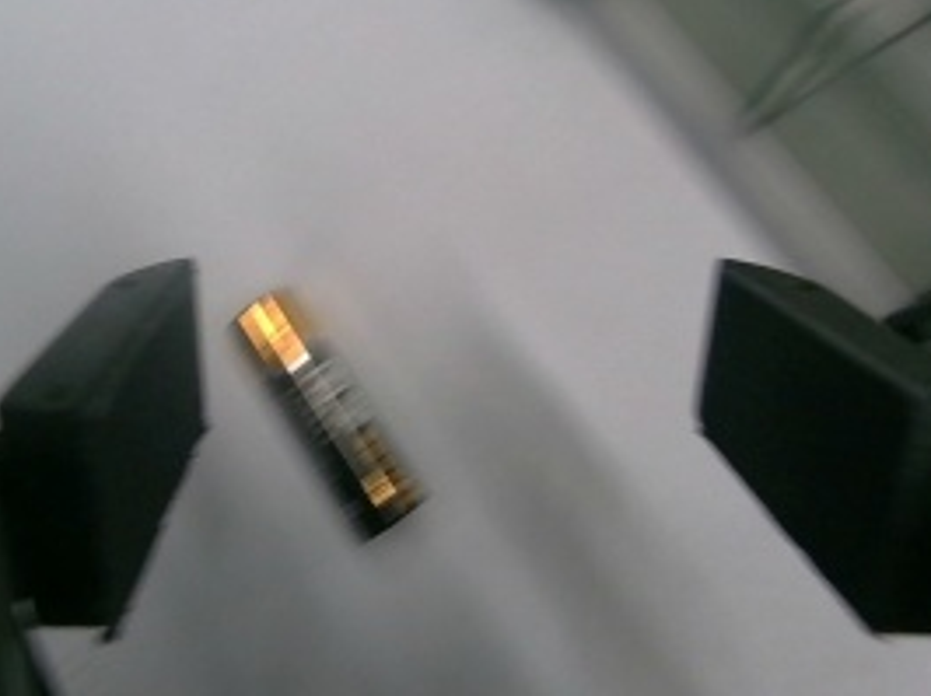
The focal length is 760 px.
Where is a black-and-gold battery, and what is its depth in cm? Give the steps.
Position in the image: (313, 382)
Edge pixels: (263, 300), (393, 519)
Apparent span = sqrt((393 - 263)^2 + (519 - 300)^2) = 255 px
True span: about 5.0 cm
Depth = focal length * true span / apparent span = 760 * 5.0 / 255 = 14.9 cm
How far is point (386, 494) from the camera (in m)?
0.144
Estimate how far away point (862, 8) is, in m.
0.121
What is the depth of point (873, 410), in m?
0.069
